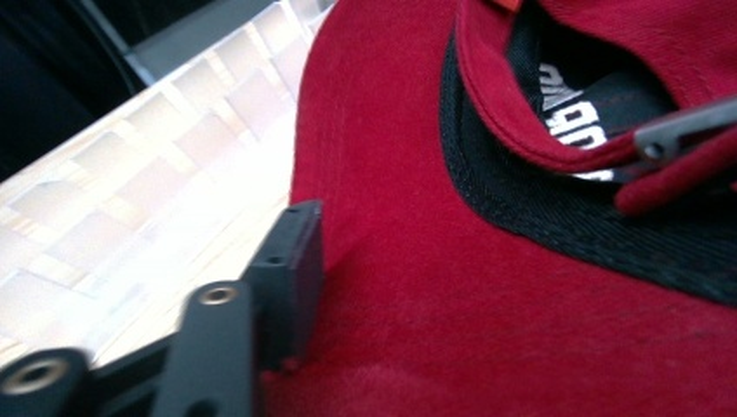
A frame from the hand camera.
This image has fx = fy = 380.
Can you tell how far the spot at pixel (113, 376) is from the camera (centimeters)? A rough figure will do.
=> 6 centimeters.
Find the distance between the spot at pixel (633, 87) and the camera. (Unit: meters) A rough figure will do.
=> 0.18 meters.
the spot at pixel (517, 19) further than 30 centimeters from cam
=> No.
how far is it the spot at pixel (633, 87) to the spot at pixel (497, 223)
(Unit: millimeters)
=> 117 millimeters.
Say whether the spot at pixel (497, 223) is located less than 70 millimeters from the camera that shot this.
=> No.
